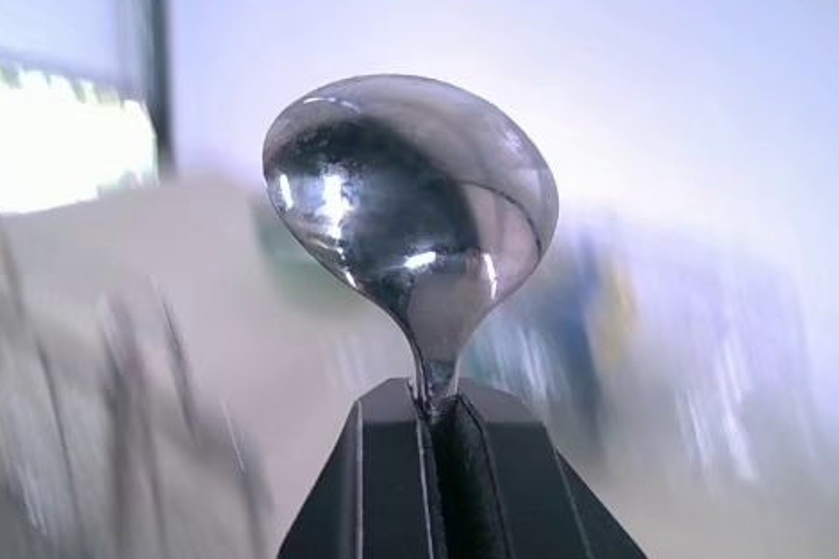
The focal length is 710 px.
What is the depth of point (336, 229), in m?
0.11
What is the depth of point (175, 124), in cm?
90.6
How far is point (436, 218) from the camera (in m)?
0.10
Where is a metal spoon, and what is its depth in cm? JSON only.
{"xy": [413, 220], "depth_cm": 10.2}
